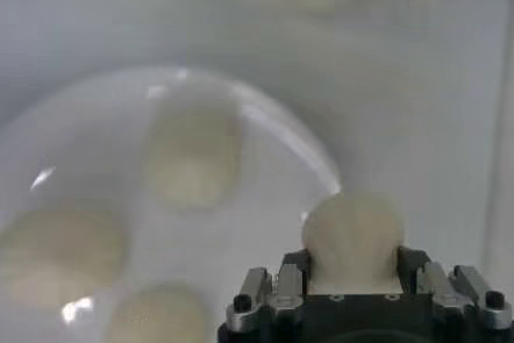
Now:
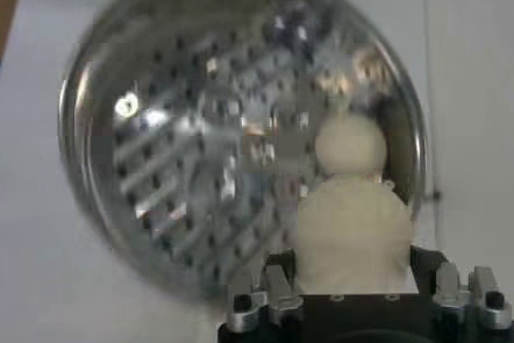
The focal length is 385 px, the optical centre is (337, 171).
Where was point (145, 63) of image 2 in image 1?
out of view
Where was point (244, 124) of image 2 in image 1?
out of view
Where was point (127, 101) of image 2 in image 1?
out of view
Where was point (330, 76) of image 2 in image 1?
out of view
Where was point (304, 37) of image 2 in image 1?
out of view
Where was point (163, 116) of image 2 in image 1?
out of view
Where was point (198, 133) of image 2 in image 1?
out of view
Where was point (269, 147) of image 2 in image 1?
out of view
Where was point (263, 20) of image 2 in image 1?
out of view
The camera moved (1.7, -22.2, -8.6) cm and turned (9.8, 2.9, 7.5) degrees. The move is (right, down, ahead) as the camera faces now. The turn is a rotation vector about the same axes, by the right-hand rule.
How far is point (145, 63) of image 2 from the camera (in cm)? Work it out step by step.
Match in image 1: out of view, so can't triangulate
Estimated depth: about 34.6 cm
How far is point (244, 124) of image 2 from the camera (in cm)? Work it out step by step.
Match in image 1: out of view, so can't triangulate
Estimated depth: about 37.5 cm
